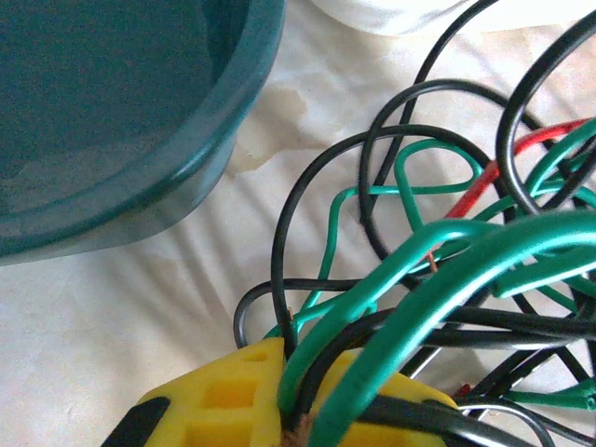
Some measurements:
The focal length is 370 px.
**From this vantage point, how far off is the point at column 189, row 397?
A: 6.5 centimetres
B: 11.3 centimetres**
A

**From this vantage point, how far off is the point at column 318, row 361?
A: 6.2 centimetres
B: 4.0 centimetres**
A

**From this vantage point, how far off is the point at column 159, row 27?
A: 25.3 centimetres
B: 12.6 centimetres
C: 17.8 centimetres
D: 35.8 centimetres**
B

